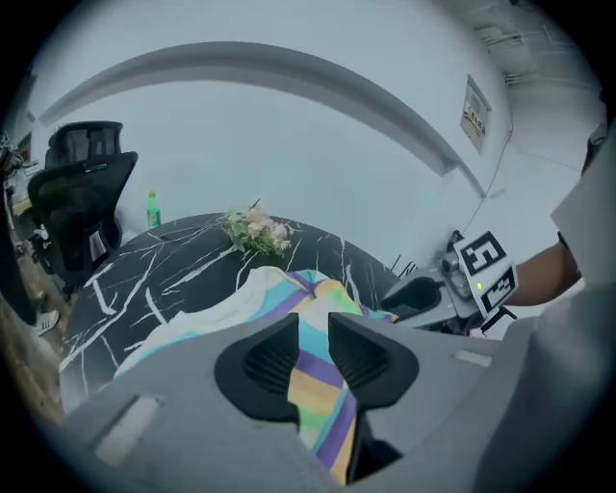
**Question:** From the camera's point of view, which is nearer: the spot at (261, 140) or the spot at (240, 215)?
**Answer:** the spot at (240, 215)

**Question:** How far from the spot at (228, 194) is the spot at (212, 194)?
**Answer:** 10.7 centimeters

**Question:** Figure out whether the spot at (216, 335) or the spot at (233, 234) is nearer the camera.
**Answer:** the spot at (216, 335)

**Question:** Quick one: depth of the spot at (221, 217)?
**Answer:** 34.2 centimeters

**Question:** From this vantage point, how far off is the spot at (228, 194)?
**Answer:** 76.6 centimeters

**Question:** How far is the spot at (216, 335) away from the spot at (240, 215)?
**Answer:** 30.8 centimeters

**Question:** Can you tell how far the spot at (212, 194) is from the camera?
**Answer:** 75.1 centimeters

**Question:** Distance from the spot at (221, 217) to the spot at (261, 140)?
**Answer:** 57.6 centimeters

